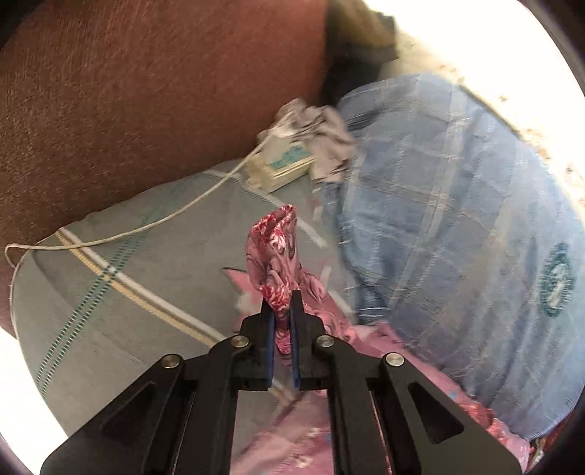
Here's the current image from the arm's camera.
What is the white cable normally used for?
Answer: Carrying power or data
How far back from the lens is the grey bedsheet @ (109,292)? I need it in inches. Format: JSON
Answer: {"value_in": 7.2}
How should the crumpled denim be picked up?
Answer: Pinch a raised fold and lift gently
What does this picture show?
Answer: A black gripper holds up a piece of pink fabric over a grey striped cloth, with crumpled blue denim, more pink fabric, a white cable and a brown surface around it.
